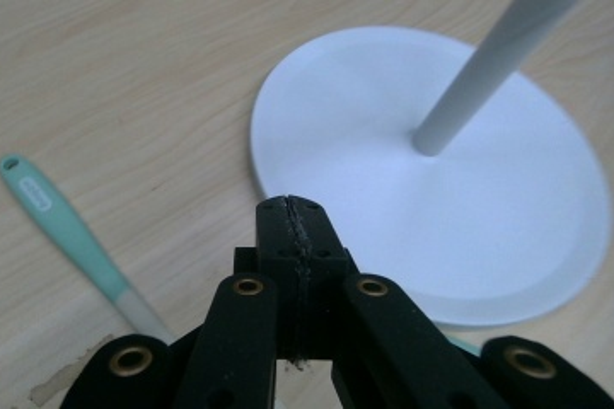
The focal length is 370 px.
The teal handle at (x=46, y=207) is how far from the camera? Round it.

19 cm

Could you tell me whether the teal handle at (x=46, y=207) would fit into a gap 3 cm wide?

yes

